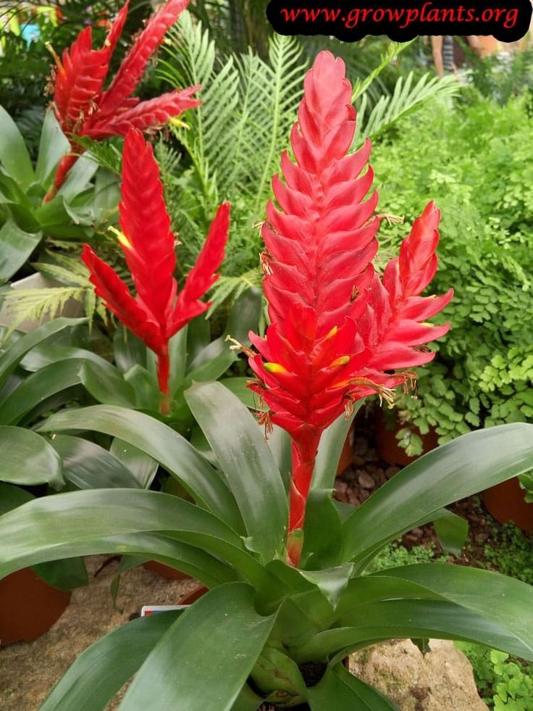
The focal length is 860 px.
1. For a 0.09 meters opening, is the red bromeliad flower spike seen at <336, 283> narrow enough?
No
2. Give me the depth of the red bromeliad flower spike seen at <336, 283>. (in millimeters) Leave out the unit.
659
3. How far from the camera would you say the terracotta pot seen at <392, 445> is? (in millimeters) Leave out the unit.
1338
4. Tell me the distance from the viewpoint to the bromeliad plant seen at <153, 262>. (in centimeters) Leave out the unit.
88.1
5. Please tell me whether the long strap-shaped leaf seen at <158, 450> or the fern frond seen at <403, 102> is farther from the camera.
fern frond
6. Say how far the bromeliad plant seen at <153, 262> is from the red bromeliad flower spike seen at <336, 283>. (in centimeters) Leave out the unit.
28.3
